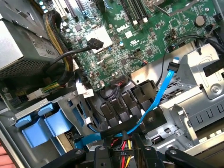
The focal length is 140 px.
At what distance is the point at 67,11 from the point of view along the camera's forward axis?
284 mm

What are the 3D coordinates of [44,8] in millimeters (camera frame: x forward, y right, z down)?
(273, -135, -155)

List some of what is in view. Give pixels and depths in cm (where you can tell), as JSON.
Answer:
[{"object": "blue data cable", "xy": [154, 105]}, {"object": "black cable plug", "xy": [123, 152]}, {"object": "silver metal bracket", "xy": [203, 87], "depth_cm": 22.6}]

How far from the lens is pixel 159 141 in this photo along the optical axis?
0.219 m

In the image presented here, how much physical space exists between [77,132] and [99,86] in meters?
0.136

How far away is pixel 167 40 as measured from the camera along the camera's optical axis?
29.5 cm

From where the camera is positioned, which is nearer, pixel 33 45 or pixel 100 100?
pixel 33 45

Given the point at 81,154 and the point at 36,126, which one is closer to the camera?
the point at 81,154

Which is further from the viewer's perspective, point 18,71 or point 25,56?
point 18,71

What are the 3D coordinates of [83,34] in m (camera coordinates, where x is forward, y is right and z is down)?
(0.290, -0.060, -0.109)

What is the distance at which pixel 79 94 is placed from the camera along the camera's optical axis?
23.9cm

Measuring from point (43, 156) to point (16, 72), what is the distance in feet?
0.409

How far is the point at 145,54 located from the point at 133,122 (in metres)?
0.175

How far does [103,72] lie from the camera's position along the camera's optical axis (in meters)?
0.300

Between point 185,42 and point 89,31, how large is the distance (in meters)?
0.208

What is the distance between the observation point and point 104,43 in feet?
0.927

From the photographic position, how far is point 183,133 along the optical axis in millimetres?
203

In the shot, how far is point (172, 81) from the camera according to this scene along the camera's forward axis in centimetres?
31.1
